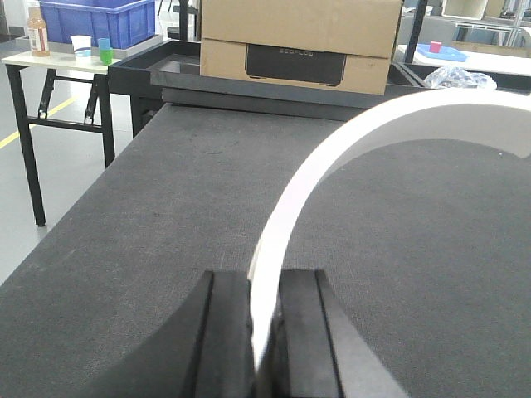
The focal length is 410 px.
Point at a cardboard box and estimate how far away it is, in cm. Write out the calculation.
Location: (298, 24)
Edge pixels: (201, 47), (393, 47)
Span in the image = 393 − 201 = 192 px
Actual span ≈ 45.7 cm
Distance from the camera = focal length × actual span / span in the image = 410 × 45.7 / 192 = 97.6 cm
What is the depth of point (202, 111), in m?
1.03
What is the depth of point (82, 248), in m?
0.53
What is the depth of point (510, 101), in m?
0.15
